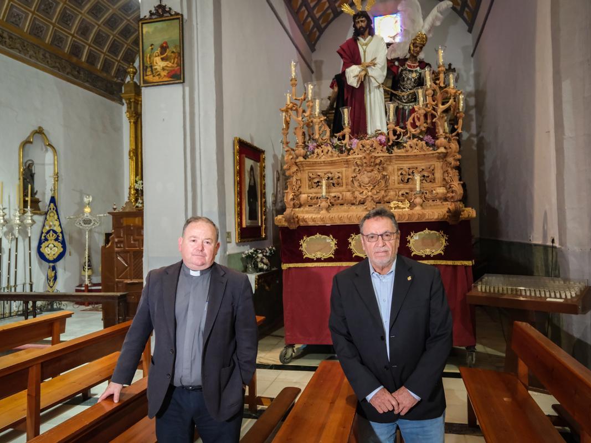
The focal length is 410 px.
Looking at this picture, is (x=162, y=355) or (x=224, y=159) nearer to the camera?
(x=162, y=355)

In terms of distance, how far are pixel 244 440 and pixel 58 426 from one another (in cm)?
110

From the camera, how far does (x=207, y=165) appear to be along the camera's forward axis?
5.70m

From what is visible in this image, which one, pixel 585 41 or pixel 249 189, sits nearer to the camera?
pixel 585 41

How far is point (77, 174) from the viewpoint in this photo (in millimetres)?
10902

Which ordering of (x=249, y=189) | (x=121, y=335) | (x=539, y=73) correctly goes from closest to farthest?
1. (x=121, y=335)
2. (x=539, y=73)
3. (x=249, y=189)

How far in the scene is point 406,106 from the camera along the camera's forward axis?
26.6 feet

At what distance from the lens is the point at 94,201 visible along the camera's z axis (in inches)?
448

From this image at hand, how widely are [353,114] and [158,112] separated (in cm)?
307

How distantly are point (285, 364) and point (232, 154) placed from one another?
3186 millimetres

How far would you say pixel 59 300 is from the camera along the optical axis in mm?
5248

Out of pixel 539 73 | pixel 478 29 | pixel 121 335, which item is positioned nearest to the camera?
pixel 121 335

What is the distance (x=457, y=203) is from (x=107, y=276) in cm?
785

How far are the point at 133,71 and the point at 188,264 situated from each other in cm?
1042

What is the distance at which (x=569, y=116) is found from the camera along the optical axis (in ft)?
14.4

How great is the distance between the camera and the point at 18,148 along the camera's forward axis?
366 inches

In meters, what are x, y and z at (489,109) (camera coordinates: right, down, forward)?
(4.37, -2.52, 9.29)

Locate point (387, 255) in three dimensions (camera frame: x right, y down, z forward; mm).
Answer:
(517, 191, 2305)

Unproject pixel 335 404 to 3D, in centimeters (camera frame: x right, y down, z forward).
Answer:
(25, 114, 258)

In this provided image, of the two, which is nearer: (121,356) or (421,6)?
(121,356)

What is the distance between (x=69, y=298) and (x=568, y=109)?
6.11 meters

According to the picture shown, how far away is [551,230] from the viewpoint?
5.23 meters

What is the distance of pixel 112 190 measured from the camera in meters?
12.2
